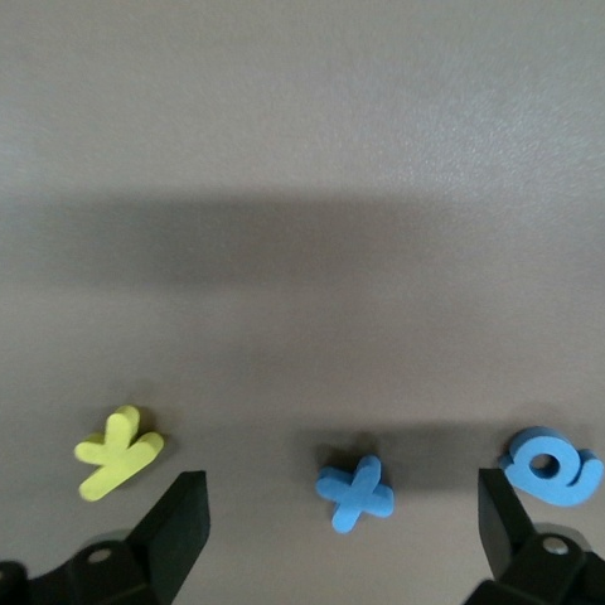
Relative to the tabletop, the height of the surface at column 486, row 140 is 0 cm.
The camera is 16 cm above the tabletop.
